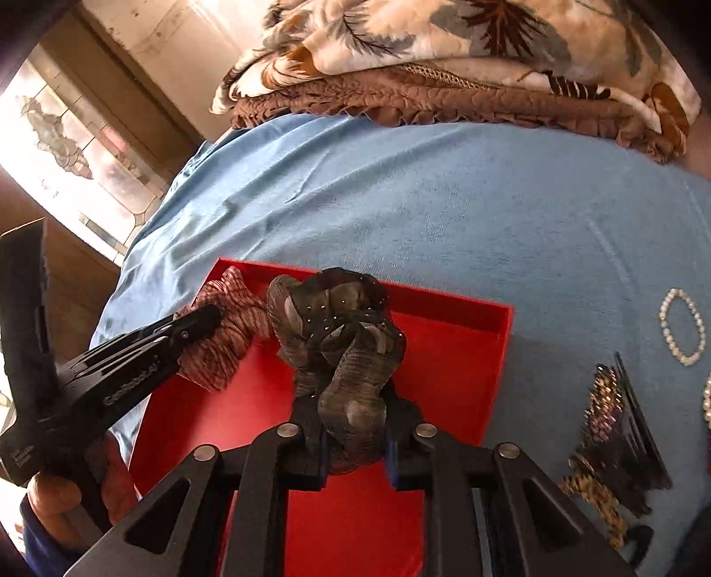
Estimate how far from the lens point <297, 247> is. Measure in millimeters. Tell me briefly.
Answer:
The z-distance from the camera to point <297, 247> is 241 mm.
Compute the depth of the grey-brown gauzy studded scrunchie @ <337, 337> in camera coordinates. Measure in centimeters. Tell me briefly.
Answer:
In this image, the depth of the grey-brown gauzy studded scrunchie @ <337, 337> is roughly 10.3 cm.
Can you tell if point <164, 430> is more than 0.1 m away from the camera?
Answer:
Yep.
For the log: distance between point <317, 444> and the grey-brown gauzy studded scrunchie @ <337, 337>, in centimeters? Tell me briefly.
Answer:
The 3D distance between point <317, 444> and the grey-brown gauzy studded scrunchie @ <337, 337> comes to 4.2 cm.
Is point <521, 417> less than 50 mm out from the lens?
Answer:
Nope.
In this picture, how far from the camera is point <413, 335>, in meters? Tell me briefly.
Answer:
Looking through the camera, point <413, 335> is about 0.162 m away.
